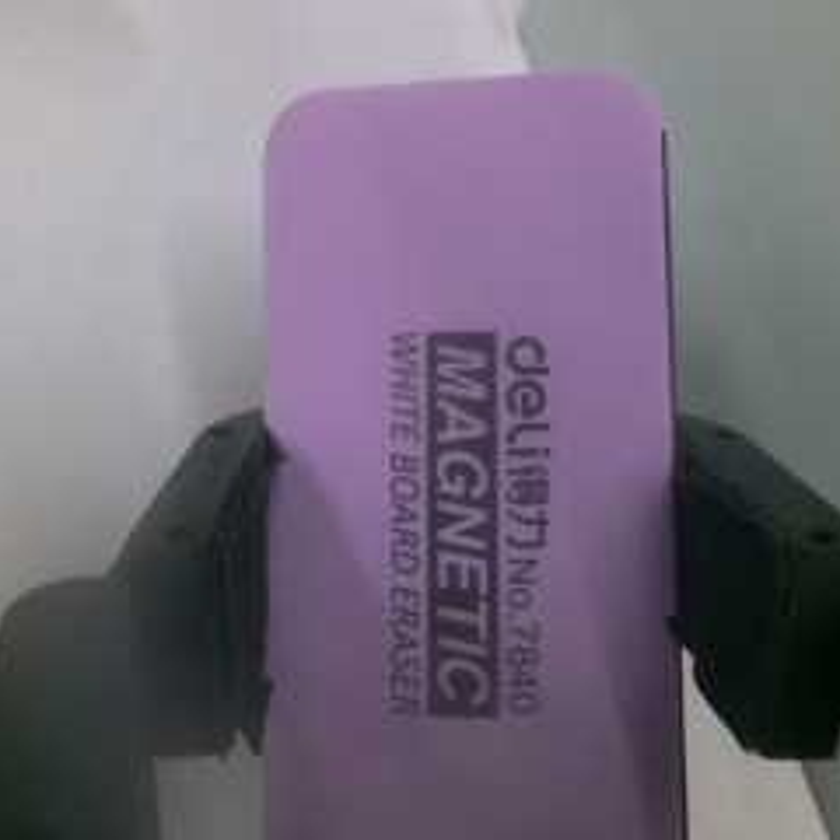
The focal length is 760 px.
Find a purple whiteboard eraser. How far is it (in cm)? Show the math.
Position in the image: (474, 656)
Edges: (288, 456), (670, 456)
Span in the image = 670 - 288 = 382 px
Real span ≈ 4.1 cm
Depth = focal length · real span / span in the image = 760 · 4.1 / 382 = 8.2 cm
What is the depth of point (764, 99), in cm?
13.6
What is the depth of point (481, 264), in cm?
8.3
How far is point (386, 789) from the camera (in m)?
0.08
